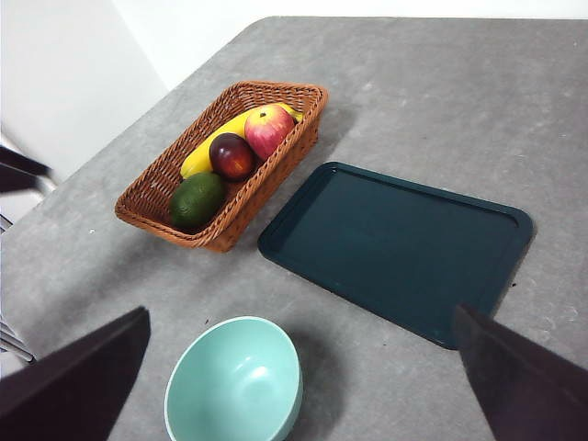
From where the picture was taken, the maroon fruit at pixel <231, 154> is about 0.543 meters away.
From where the picture was taken, the avocado at pixel <195, 201> is about 0.514 meters away.
From where the picture was taken, the spot at pixel <279, 251> is about 0.487 meters away.
From where the picture was taken, the brown wicker basket at pixel <148, 188> is about 0.579 meters away.
From where the picture was taken, the banana at pixel <197, 159> is about 0.578 meters away.
From where the picture was taken, the red-yellow apple at pixel <267, 129> is about 0.539 meters away.
The photo places the spot at pixel <341, 370> at a depth of 0.376 meters.
A straight line from the dark flat tray at pixel <395, 249> to the brown wicker basket at pixel <148, 188> would be 0.351 meters long.
